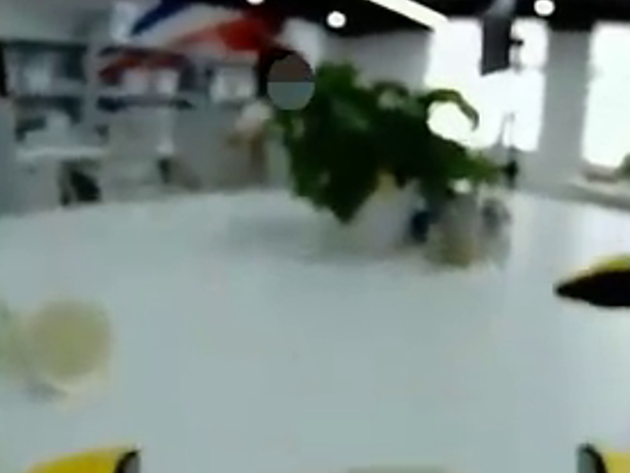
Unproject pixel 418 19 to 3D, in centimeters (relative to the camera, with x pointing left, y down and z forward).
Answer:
(-129.4, -278.4, 570.6)

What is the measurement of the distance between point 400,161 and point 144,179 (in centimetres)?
245.7

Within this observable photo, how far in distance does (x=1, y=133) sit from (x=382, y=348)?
3.179ft

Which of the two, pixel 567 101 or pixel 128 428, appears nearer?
pixel 128 428

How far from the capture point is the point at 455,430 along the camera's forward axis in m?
0.318

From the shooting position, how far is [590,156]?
15.974 feet

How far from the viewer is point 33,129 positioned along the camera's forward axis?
4334 millimetres

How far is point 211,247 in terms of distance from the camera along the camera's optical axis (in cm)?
77.0

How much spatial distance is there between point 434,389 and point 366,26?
686.1 cm

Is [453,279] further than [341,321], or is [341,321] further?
[453,279]

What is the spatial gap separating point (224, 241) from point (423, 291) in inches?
14.04

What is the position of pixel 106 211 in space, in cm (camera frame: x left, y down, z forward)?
(46.3, -5.7, 101.0)

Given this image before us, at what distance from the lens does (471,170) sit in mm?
733

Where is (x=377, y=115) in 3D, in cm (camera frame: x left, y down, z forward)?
(-9.3, -18.1, 70.9)

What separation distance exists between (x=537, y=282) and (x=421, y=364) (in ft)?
1.168

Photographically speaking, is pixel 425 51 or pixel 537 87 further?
pixel 425 51

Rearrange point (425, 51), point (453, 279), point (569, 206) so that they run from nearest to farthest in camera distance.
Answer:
point (453, 279), point (569, 206), point (425, 51)

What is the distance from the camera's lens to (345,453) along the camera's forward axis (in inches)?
11.45

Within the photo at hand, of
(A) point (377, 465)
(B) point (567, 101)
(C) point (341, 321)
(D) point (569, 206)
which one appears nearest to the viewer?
(A) point (377, 465)

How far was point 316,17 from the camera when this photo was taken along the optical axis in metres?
6.684

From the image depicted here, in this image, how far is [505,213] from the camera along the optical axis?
2.544ft

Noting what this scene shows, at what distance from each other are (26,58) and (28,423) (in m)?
5.158

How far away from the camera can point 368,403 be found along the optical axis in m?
0.352
